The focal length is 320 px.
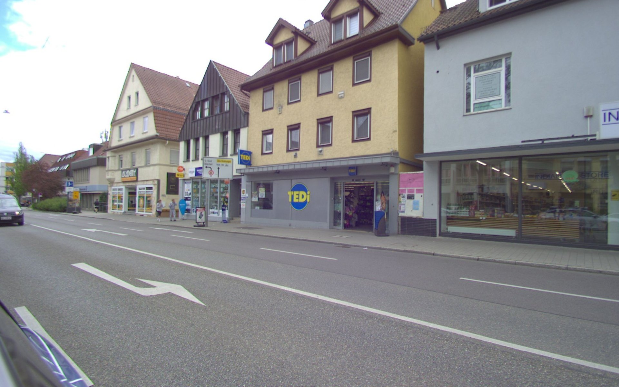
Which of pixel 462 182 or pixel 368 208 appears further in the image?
pixel 368 208

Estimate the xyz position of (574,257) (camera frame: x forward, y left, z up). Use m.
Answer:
(8.47, -7.10, -1.67)

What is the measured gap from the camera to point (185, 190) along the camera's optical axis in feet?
86.0

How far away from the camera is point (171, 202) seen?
24.5 metres

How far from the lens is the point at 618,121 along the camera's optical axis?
8.79 metres

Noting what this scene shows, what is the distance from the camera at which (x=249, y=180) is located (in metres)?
20.6

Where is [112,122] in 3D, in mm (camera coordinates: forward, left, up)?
(36584, 21797, 7761)

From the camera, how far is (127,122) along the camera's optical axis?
34.2 meters

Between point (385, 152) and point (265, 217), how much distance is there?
853 centimetres

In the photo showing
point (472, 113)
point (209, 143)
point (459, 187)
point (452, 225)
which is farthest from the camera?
point (209, 143)

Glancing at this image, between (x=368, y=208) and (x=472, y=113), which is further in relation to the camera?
(x=368, y=208)

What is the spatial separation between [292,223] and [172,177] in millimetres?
17169

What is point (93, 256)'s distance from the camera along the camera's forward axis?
27.6ft

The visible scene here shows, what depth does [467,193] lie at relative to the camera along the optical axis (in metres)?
14.9

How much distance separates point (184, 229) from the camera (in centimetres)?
1913

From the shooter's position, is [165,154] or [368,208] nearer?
[368,208]

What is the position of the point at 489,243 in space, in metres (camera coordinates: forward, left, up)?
(11.33, -6.53, -1.73)

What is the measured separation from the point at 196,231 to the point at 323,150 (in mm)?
8121

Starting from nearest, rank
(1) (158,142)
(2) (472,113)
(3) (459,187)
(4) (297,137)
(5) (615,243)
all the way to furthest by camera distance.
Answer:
(5) (615,243), (2) (472,113), (3) (459,187), (4) (297,137), (1) (158,142)

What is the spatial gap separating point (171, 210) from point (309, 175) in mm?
12842

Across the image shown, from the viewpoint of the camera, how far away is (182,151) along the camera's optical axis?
86.6 feet

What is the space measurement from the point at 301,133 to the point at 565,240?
1236 cm

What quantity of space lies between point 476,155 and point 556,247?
374 centimetres
